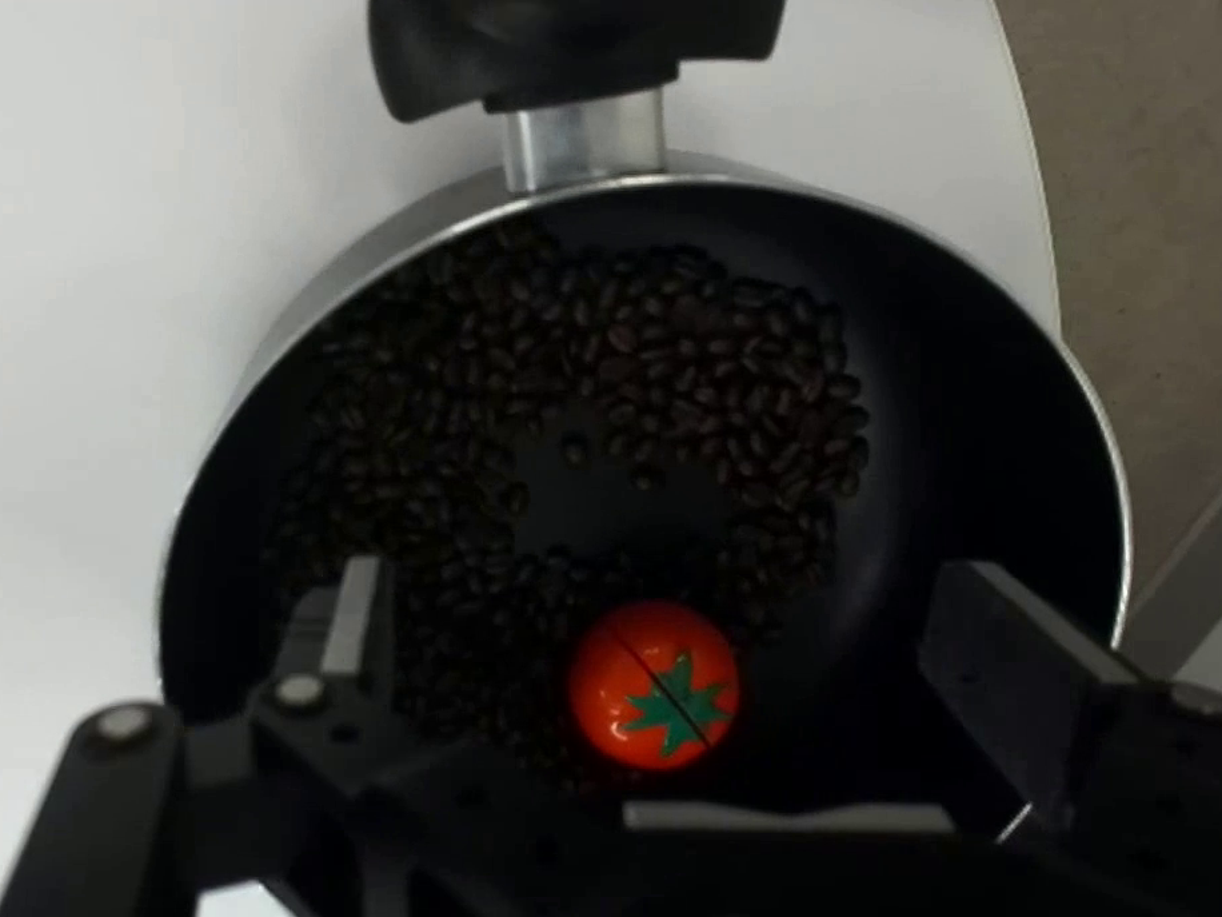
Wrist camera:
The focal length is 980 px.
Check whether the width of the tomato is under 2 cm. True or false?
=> False.
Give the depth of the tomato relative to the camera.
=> Around 33.3 cm.
